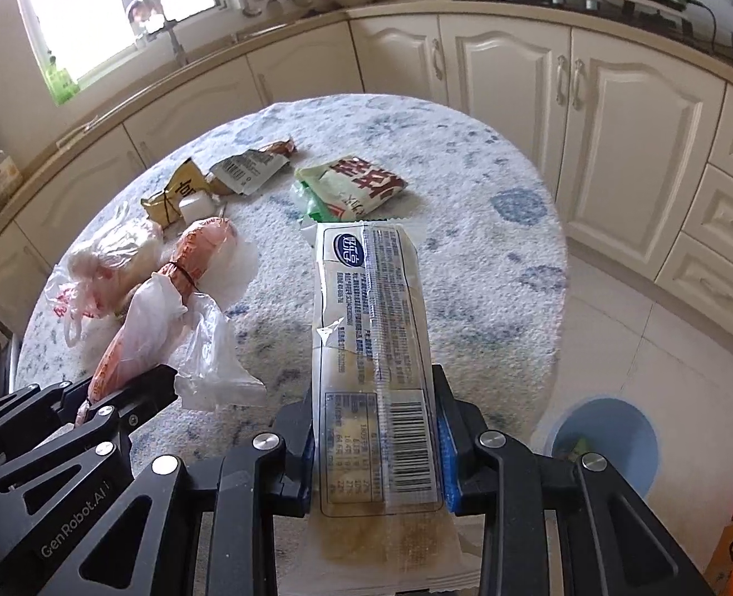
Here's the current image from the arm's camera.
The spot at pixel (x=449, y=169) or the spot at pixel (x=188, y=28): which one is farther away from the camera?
the spot at pixel (x=188, y=28)
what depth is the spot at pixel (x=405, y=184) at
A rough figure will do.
around 216 mm
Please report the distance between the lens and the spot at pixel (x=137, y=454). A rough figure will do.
around 138 mm
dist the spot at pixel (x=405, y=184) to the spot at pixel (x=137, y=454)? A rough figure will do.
around 228 mm
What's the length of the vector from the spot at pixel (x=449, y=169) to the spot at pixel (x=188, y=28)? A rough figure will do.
around 1478 mm
